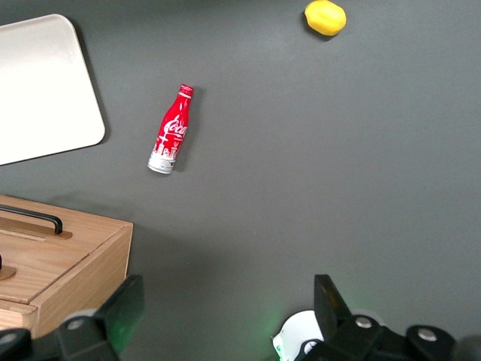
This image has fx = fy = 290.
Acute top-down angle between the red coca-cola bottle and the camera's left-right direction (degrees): 70
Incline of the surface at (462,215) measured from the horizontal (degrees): 0
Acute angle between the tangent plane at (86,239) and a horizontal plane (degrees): 89
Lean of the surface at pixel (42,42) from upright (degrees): 90
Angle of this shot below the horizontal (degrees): 80
